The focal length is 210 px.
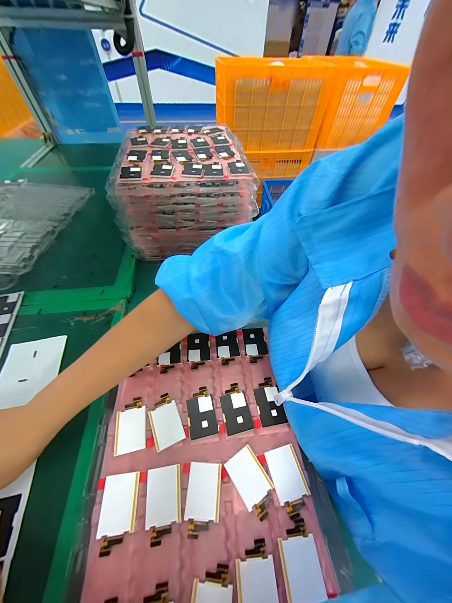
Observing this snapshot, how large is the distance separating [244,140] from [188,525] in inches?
61.93

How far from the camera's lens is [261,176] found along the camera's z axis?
1419mm

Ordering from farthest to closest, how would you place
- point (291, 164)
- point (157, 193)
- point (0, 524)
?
point (291, 164) > point (157, 193) > point (0, 524)

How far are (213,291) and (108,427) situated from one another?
21.4 cm

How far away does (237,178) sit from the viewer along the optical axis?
1.222ft

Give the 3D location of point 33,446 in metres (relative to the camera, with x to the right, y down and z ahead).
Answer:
(-0.189, 0.143, 0.208)

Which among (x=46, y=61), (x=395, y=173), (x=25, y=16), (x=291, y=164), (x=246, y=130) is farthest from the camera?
(x=291, y=164)

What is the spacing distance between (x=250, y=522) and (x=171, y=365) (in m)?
0.191

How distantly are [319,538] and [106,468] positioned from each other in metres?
0.231

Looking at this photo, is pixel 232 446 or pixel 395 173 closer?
pixel 395 173

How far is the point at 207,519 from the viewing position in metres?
0.211

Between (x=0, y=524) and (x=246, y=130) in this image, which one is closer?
(x=0, y=524)

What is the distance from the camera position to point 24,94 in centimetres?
73.4

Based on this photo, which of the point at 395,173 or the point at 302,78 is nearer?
the point at 395,173

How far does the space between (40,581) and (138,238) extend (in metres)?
0.446

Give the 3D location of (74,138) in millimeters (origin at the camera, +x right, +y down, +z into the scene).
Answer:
(-630, -678, 876)

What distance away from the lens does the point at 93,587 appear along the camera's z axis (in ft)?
0.602

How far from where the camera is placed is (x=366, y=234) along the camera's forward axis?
159 millimetres

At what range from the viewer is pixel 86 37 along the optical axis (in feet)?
2.247

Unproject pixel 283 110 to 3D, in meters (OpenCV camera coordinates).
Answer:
(0.308, -1.016, 1.122)

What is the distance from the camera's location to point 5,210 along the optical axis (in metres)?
0.492

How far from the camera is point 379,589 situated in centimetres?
15.1

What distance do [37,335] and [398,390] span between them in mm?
482
